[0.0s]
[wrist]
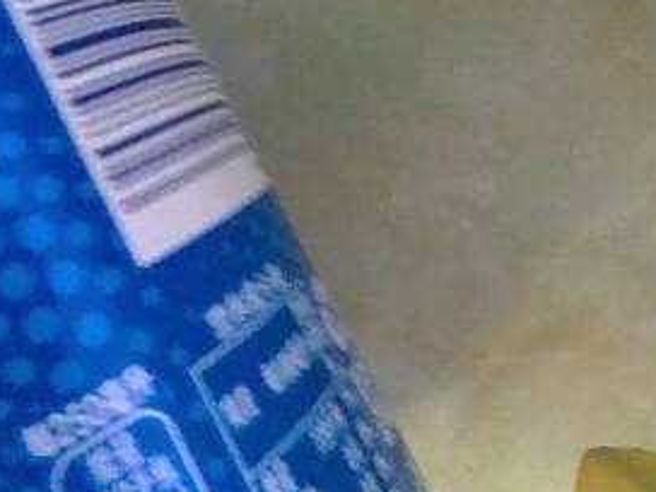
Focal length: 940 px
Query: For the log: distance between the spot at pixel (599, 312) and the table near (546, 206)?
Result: 0.5 inches
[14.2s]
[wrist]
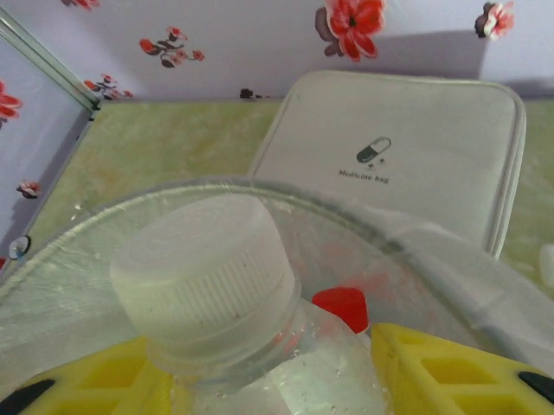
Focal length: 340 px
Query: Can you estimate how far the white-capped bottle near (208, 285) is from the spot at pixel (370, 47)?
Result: 18.2 inches
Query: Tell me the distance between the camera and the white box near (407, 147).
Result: 13.3 inches
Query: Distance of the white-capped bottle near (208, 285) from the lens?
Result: 2.4 inches
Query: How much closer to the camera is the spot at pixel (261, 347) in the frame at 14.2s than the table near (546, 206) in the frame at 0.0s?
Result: 1.8 inches
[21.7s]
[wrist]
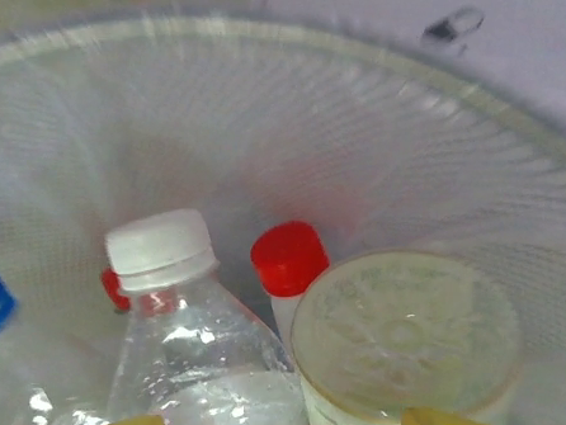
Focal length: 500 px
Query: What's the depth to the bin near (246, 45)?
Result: 4.2 inches
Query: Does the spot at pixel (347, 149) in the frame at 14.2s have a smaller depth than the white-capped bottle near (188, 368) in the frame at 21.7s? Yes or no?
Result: no
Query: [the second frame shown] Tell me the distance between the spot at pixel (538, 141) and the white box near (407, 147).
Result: 7.2 inches
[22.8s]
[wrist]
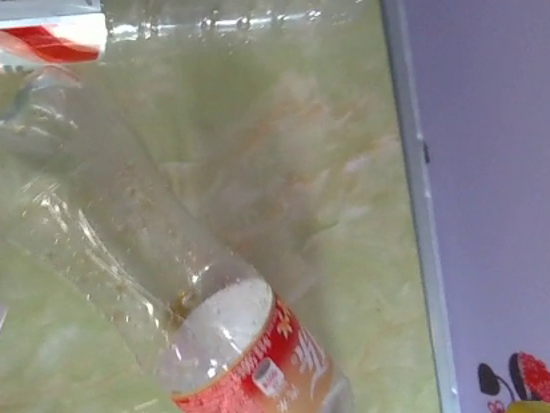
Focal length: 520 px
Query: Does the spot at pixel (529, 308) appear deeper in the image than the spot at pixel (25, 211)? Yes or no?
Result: yes
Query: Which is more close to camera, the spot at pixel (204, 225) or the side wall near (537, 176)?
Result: the spot at pixel (204, 225)
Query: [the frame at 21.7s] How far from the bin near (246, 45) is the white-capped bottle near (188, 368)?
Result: 3.8 inches
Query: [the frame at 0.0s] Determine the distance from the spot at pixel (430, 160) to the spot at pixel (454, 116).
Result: 0.2 inches
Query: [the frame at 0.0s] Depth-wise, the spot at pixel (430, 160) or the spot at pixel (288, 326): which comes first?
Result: the spot at pixel (288, 326)
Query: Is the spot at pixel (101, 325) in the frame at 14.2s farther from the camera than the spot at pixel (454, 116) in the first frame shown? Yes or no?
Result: yes
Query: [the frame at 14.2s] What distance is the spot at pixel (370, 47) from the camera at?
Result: 17.4 inches
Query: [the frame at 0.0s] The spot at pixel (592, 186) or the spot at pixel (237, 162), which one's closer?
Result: the spot at pixel (237, 162)
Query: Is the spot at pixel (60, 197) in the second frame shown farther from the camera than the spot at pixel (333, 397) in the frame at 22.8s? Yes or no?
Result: yes
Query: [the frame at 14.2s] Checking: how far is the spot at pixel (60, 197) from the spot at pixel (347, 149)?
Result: 21.6 inches
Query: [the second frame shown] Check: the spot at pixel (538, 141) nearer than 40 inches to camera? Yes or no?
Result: yes
